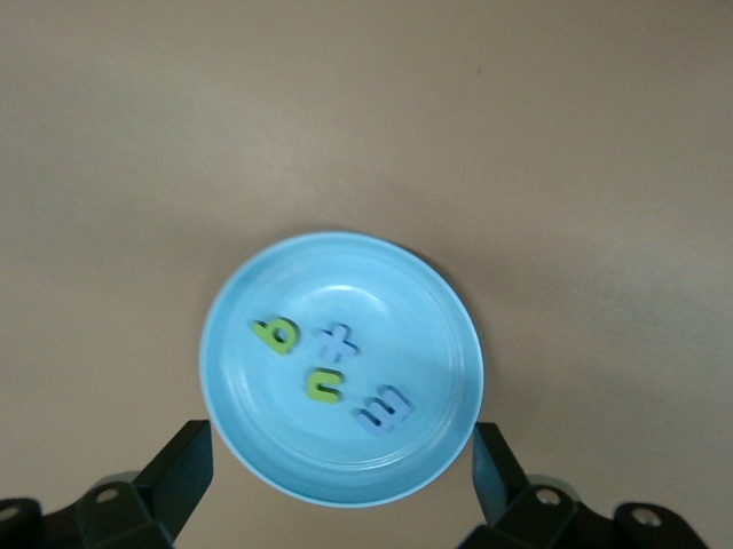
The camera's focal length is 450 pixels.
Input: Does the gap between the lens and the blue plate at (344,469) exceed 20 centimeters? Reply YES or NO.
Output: YES.
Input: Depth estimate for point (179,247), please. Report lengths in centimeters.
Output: 33.1 centimeters.
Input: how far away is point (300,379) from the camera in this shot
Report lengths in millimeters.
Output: 330 millimeters.
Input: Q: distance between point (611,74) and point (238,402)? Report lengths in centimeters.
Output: 34.1 centimeters.
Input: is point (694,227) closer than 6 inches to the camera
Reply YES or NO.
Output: NO.
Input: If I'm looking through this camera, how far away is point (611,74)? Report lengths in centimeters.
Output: 28.5 centimeters.
